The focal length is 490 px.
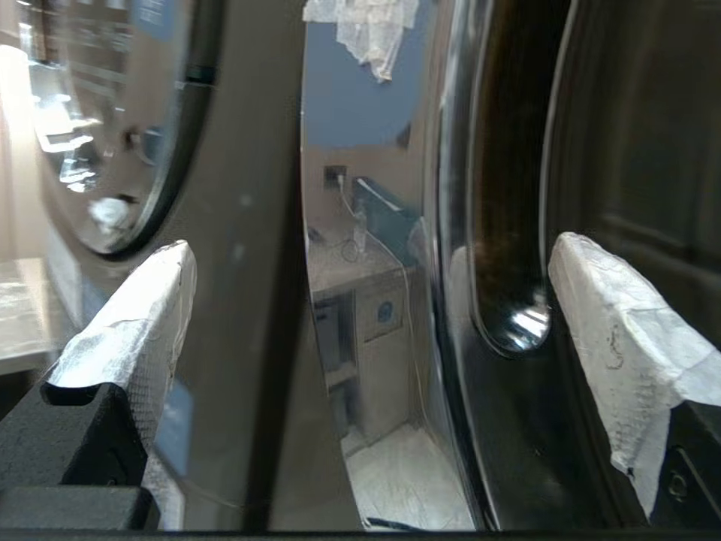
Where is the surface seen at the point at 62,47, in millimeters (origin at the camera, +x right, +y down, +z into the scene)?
(-380, -284, 600)

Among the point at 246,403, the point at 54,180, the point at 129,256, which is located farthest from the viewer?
the point at 54,180

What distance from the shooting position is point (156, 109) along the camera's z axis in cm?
37.7

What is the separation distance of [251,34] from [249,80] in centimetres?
2.8

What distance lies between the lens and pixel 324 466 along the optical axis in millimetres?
268

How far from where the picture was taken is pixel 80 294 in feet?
1.95

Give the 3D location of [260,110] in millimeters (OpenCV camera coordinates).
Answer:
(-67, -105, 318)

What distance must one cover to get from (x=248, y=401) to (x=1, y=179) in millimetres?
1265

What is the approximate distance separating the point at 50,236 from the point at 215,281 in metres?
0.50

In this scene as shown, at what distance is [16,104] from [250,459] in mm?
1240

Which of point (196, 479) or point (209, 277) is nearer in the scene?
point (209, 277)

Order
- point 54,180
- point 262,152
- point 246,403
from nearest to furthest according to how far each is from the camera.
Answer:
point 262,152 < point 246,403 < point 54,180

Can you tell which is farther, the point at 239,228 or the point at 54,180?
the point at 54,180

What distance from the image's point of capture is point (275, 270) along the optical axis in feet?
1.14

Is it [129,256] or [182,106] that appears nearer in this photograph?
[182,106]

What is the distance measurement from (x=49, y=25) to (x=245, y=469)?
0.63 m

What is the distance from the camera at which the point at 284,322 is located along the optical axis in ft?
1.19

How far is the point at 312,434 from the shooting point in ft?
0.88

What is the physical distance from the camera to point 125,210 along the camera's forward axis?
17.55 inches

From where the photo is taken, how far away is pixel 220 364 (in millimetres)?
382

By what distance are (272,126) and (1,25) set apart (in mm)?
1209

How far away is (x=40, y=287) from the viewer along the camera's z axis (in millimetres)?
1213

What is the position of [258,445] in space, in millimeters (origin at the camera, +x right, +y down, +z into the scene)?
(-85, 144, 399)
